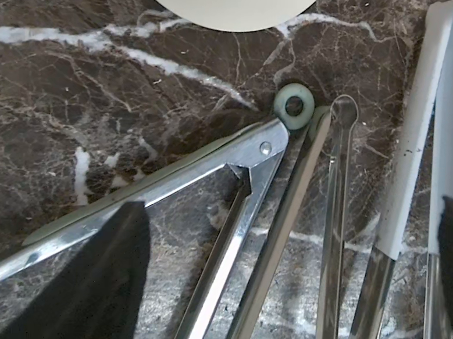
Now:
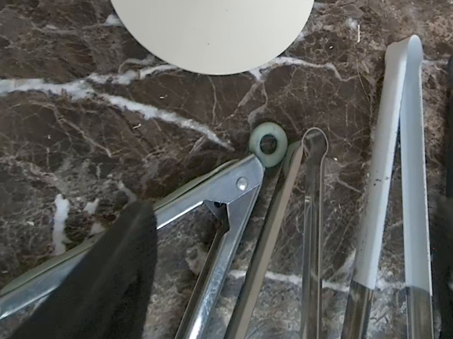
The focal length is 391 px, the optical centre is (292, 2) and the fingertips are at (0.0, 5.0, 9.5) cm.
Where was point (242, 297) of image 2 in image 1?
[263, 255]
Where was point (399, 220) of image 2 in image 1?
[427, 188]
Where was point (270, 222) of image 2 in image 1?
[294, 184]
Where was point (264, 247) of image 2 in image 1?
[288, 209]
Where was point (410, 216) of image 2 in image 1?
[438, 185]
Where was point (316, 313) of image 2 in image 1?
[337, 270]
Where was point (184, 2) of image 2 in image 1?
out of view
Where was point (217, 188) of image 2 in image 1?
[239, 152]
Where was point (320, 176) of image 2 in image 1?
[348, 140]
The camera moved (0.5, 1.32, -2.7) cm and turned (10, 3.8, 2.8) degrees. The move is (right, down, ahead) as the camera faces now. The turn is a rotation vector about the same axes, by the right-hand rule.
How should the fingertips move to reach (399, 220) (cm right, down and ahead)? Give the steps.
Match in image 1: (427, 188)
Lens distortion: small
With the camera's turn undone = (427, 188) rotated by (-10, -3.8, -2.8) degrees = (422, 268)
Parallax in y = 268 - 220 = 48 px
Pixels from centre = 268 - 2 = 266 px
Depth = (focal length · move down - pixels from centre · move ahead) / parallax = (391 · 1.32 - 266 · (-2.7)) / 48 = (516.12 - (-718.2)) / 48 = 1234.32 / 48 = 25.7 cm
Right of the camera ≈ 7.0 cm
Down from the camera ≈ 13.5 cm
Offset = (right, down, depth) - fingertips = (7.0, 13.5, 25.7) - (0.0, 5.0, 9.5) = (7.0, 8.5, 16.2) cm
Is that point where the fingertips would close? no
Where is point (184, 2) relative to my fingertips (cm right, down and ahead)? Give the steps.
Match in image 1: out of view, so can't triangulate
Depth ≈ 24.4 cm
Right of the camera = (x - centre x) · depth / focal length = (184 - 292) · 24.4 / 391 = -6.7 cm
Down from the camera = (y - centre y) · depth / focal length = (2 - 2) · 24.4 / 391 = 0.0 cm
Offset = (right, down, depth) - fingertips = (-6.7, 0.0, 24.4) - (0.0, 5.0, 9.5) = (-6.7, -5.0, 14.9) cm
Is that point where the fingertips would close? no
